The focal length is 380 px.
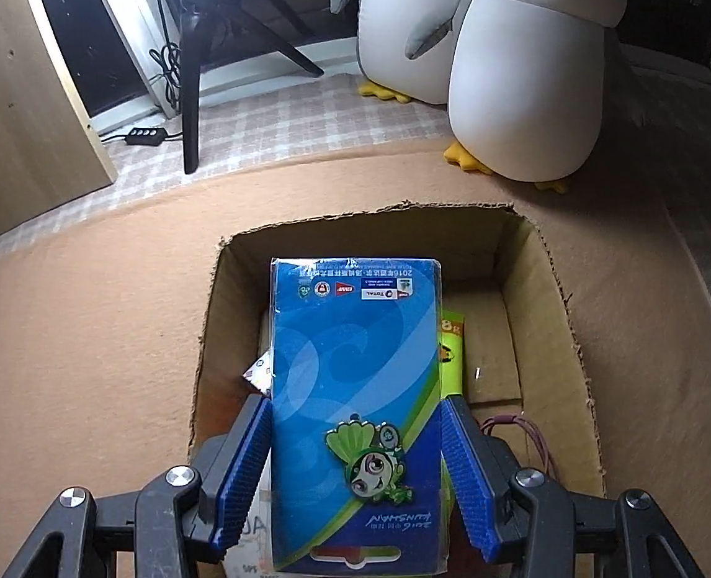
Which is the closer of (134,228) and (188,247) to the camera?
(188,247)

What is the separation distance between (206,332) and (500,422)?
0.162 meters

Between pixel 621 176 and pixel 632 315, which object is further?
pixel 621 176

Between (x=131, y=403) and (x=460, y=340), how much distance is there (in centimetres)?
22.6

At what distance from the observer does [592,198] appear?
267 millimetres

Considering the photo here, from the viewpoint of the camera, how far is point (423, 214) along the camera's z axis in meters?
0.196

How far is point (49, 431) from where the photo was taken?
22.6 centimetres

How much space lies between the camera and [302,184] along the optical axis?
308mm

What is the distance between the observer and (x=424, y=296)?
0.128 m

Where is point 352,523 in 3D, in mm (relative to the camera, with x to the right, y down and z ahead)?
(-1, 73, 104)

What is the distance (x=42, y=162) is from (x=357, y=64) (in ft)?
1.309

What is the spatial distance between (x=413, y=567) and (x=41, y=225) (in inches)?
20.84

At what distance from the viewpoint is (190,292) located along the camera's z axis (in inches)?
10.66

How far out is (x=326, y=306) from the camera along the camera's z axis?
0.417 ft

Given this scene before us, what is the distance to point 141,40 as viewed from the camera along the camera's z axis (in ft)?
1.045

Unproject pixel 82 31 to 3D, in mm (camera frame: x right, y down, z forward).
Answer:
(-344, -332, 309)

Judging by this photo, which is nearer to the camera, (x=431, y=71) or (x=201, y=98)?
(x=431, y=71)

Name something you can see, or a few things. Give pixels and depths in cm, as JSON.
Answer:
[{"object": "blue packaged card", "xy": [357, 414], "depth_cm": 11.5}, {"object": "green packet", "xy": [453, 352], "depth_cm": 19.5}, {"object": "open cardboard box", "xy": [579, 370], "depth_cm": 14.5}]
